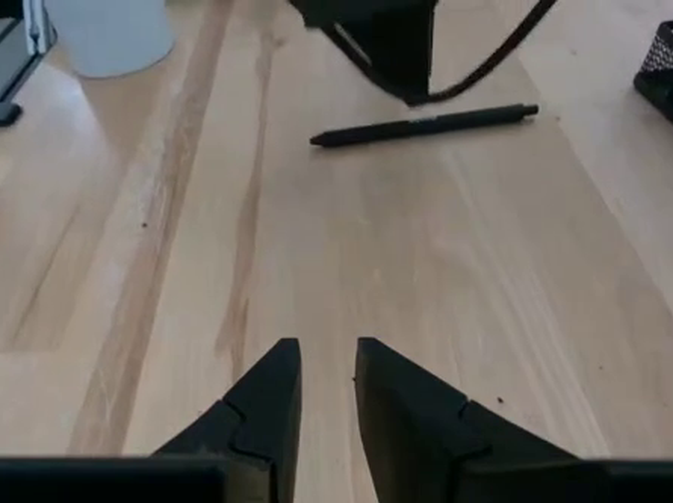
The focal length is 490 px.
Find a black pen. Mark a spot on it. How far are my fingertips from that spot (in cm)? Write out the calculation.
Where the fingertips would meet: at (325, 358), depth ≈ 10.9 cm
Black pen: at (511, 114), depth ≈ 30.8 cm
Ahead = object depth - fingertip depth = 30.8 - 10.9 = 19.9 cm
Right of the fingertips ≈ 13.8 cm
Down from the fingertips ≈ -12.1 cm
Total distance = √(ahead² + right² + down²) = √(19.9² + 13.8² + (-12.1)²) = 27.1 cm
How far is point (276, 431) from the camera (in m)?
0.065
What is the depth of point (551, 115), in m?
0.310
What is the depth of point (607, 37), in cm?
36.2
